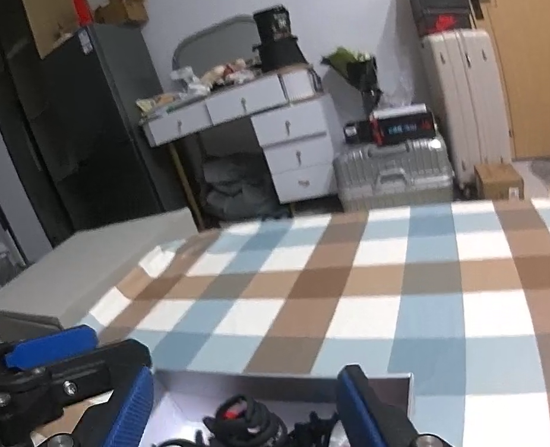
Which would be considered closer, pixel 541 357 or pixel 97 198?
pixel 541 357

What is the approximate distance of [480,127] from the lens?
1.364 meters

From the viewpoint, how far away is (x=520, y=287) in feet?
0.966

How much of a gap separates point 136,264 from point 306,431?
451 millimetres

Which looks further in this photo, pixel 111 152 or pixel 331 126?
pixel 111 152

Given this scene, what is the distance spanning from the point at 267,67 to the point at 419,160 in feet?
2.781

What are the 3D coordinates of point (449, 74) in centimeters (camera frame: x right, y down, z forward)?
(72.5, -63.8, 131.5)

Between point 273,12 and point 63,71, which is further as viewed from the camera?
point 63,71

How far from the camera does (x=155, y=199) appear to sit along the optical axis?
2022mm

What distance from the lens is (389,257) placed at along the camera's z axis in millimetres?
420

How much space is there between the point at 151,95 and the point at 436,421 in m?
2.302

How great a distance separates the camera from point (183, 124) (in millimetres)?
1810

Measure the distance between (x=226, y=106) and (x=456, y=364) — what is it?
1644mm

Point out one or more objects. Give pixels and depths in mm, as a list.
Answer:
- white desk (265,125): 1705 mm

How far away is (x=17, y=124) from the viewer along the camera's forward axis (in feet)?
7.083

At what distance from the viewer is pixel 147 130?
1.928m

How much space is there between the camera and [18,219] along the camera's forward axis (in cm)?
256.3

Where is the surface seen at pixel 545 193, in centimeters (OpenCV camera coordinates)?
(123.7, -18.7, 133.9)
